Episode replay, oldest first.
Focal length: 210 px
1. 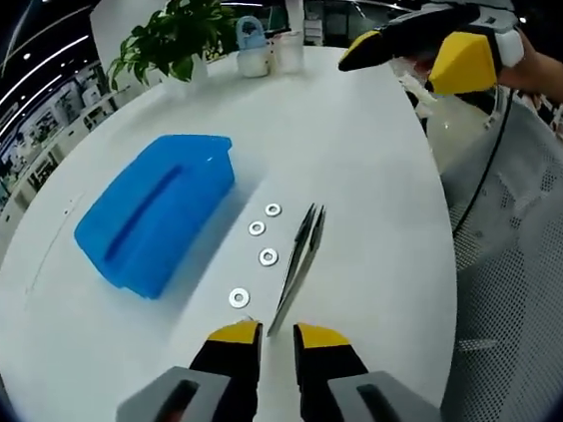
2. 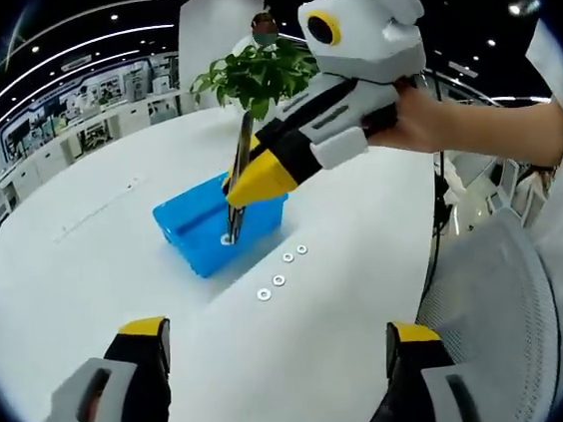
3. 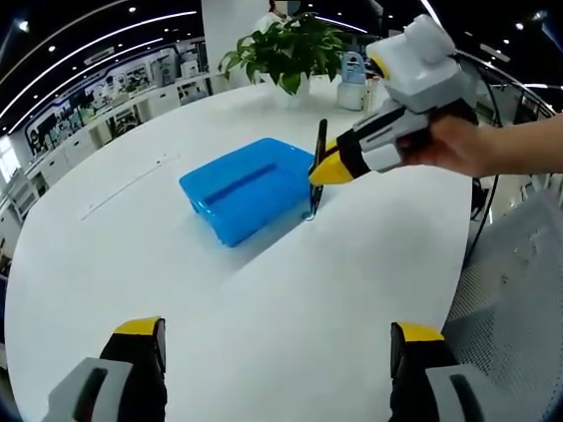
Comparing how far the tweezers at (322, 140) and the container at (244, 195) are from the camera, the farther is the container.
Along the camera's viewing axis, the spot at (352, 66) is 0.52 m out.
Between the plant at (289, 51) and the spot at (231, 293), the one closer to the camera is the spot at (231, 293).
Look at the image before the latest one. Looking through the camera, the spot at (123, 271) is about 0.24 m away.
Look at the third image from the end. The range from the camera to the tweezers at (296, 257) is 0.17 m.
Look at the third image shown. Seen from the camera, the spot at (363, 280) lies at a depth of 0.21 m.
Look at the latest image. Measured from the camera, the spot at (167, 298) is 0.20 m away.
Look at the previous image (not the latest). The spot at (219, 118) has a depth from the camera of 0.82 m.
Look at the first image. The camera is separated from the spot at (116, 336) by 0.13 m.
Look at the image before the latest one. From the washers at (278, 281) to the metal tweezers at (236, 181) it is 0.16 m.
